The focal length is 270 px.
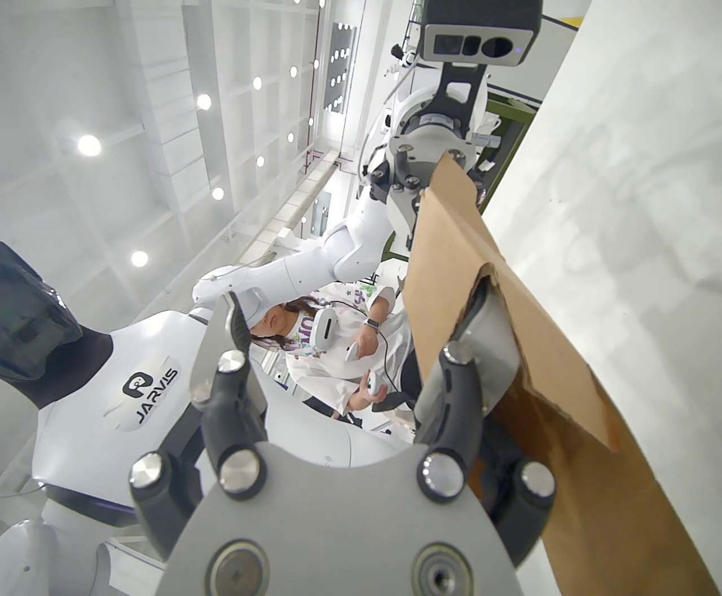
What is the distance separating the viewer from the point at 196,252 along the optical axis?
4.696 meters

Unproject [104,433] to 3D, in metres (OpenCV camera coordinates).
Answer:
(-0.298, 0.180, 0.290)

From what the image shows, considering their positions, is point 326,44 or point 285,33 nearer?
point 285,33

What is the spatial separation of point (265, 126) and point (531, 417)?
622.6 centimetres

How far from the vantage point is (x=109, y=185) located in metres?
3.284

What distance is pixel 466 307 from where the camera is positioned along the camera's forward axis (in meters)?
0.099

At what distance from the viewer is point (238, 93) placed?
430.5cm

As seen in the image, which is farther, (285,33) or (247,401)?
(285,33)

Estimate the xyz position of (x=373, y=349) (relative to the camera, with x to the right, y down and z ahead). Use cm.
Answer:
(5.9, 22.8, 91.3)

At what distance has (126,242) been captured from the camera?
3.724m

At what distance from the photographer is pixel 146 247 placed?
4.016 meters

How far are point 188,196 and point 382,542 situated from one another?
5.397 metres

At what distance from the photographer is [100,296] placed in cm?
347.9

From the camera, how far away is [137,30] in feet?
9.410

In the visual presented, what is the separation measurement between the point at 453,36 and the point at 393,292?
903mm

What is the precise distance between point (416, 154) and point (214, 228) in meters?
5.559

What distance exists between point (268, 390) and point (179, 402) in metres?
0.136

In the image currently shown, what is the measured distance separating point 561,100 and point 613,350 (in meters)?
0.354

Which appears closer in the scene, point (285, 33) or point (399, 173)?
point (399, 173)

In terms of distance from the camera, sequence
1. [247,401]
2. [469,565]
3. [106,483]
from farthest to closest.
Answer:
1. [106,483]
2. [247,401]
3. [469,565]

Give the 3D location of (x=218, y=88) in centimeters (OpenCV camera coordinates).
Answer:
(-213.0, -298.1, 397.3)

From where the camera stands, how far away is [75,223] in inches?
115.66

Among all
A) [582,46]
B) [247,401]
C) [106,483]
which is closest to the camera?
[247,401]
